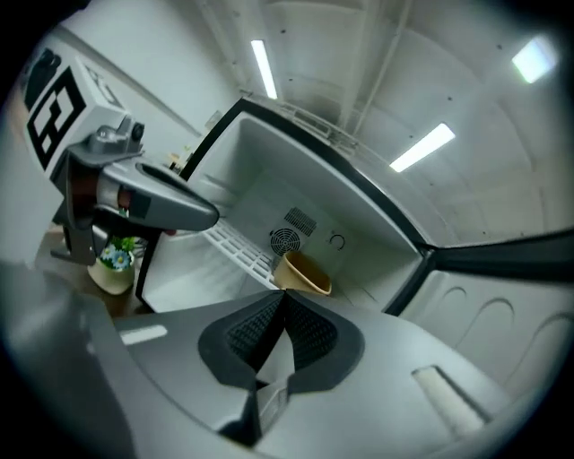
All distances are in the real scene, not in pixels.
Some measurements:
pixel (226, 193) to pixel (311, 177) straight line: 18.9 cm.
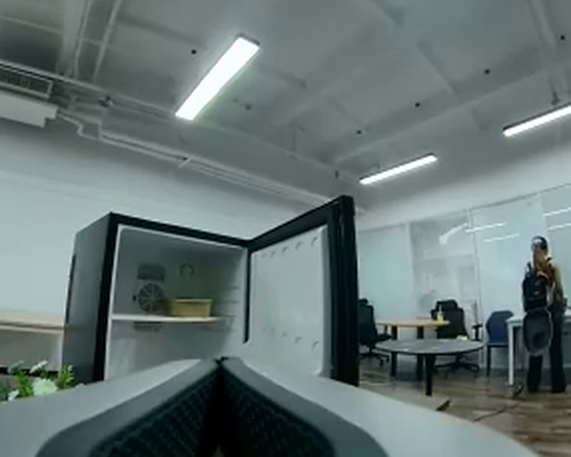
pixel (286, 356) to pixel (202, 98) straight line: 249.5 cm.
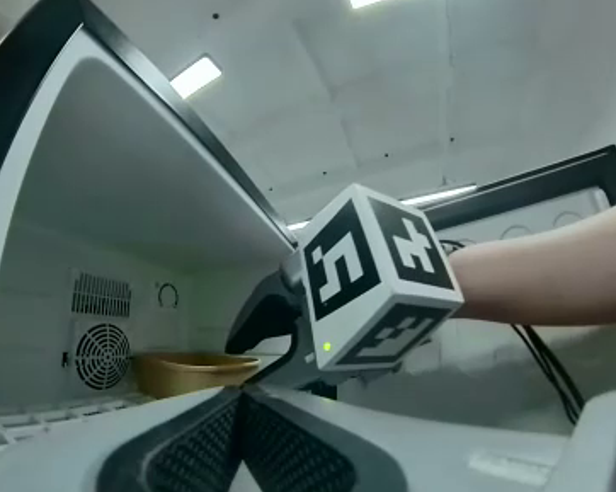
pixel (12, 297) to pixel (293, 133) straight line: 375.5 cm.
